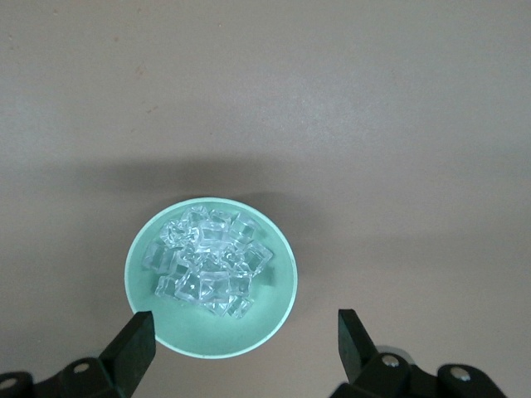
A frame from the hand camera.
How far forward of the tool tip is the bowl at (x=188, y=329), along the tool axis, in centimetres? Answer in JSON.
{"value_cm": 10.9}
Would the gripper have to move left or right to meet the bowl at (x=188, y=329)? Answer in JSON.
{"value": "left"}
